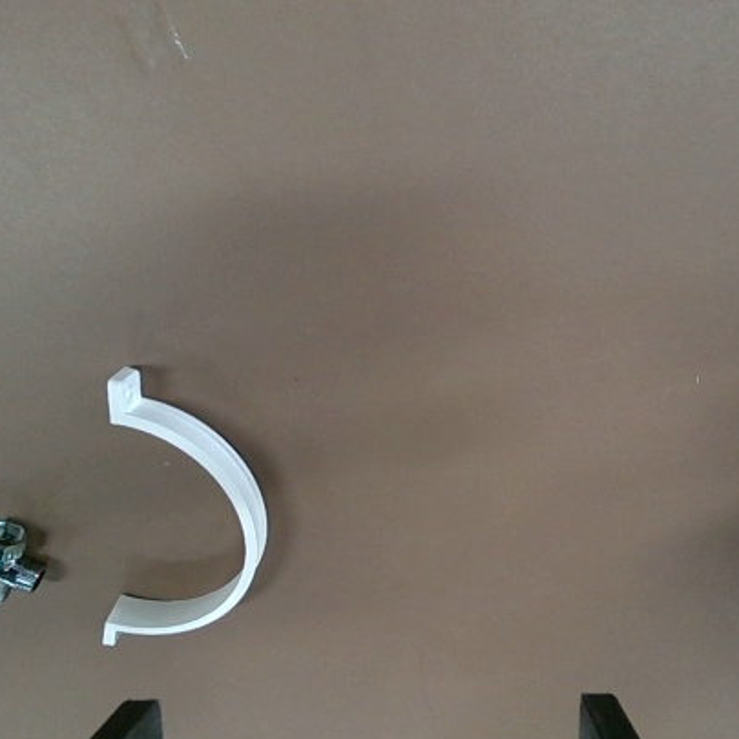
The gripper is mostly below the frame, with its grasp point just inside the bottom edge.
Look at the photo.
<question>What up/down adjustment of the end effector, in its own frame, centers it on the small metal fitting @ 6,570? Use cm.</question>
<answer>Down 4.3 centimeters.</answer>
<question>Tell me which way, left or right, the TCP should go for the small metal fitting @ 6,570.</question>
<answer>Left.</answer>
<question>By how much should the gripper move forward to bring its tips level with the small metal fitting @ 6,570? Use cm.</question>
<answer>Approx. 28.3 centimeters.</answer>
